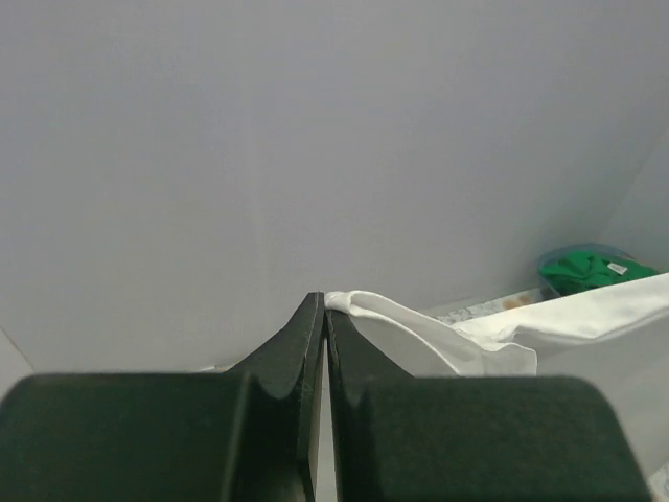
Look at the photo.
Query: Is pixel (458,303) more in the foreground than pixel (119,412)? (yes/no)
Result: No.
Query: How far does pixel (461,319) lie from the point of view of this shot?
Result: 35.7 inches.
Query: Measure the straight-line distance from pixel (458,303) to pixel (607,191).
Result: 15.8 inches.
